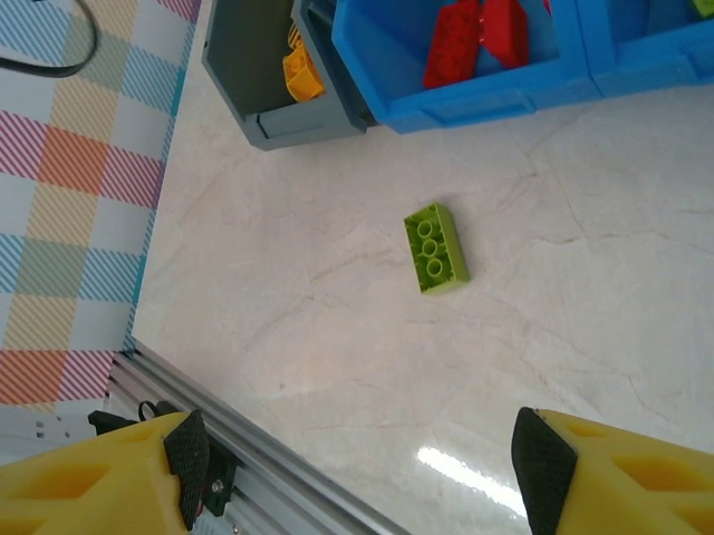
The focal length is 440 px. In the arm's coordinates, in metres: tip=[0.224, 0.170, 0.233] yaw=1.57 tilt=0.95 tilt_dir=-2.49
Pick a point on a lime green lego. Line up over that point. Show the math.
Lime green lego: pixel (435, 245)
Going straight down, the gripper lands at: (604, 395)
Offset right in the image ≈ -0.094 m
Offset up in the image ≈ 0.106 m
Image right, in the arm's axes = (cos(yaw), sin(yaw)) = (cos(1.57), sin(1.57)) = (0.001, 1.000)
Image up, in the arm's axes = (-sin(yaw), cos(yaw)) = (-1.000, 0.001)
Move = offset right · image right + offset up · image up = -0.094 · (0.001, 1.000) + 0.106 · (-1.000, 0.001) = (-0.106, -0.094) m
Target = tip + move = (0.224, 0.170) + (-0.106, -0.094) = (0.118, 0.076) m
Distance to move = √((-0.106)² + (-0.094)²) = 0.142 m
Lined up already (within 0.02 m)? 0.142 ≥ 0.02, so no
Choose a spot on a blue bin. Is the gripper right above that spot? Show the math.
Blue bin: pixel (380, 36)
Going straight down, the gripper lands at: (604, 395)
Offset right in the image ≈ -0.102 m
Offset up in the image ≈ 0.263 m
Image right, in the arm's axes = (cos(yaw), sin(yaw)) = (cos(1.57), sin(1.57)) = (0.001, 1.000)
Image up, in the arm's axes = (-sin(yaw), cos(yaw)) = (-1.000, 0.001)
Move = offset right · image right + offset up · image up = -0.102 · (0.001, 1.000) + 0.263 · (-1.000, 0.001) = (-0.263, -0.102) m
Target = tip + move = (0.224, 0.170) + (-0.263, -0.102) = (-0.039, 0.068) m
Distance to move = √((-0.263)² + (-0.102)²) = 0.282 m
Lined up (within 0.02 m)? 0.282 ≥ 0.02, so no
